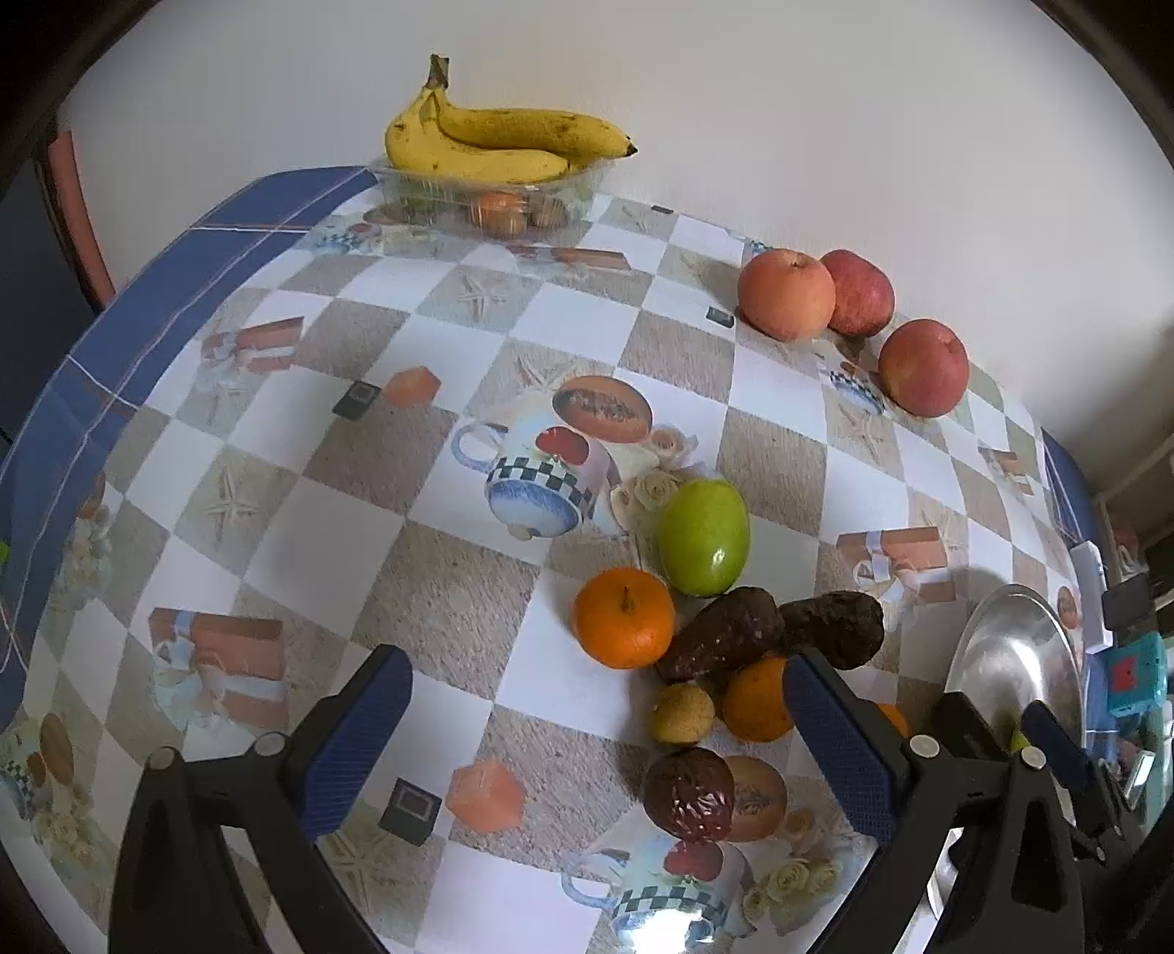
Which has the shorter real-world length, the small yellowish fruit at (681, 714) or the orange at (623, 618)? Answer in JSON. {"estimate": "small yellowish fruit"}
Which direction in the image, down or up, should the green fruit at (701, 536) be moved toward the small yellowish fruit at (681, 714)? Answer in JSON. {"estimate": "down"}
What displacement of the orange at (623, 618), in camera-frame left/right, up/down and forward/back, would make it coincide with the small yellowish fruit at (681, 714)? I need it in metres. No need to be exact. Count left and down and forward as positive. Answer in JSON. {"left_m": -0.02, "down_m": 0.04, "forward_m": 0.00}
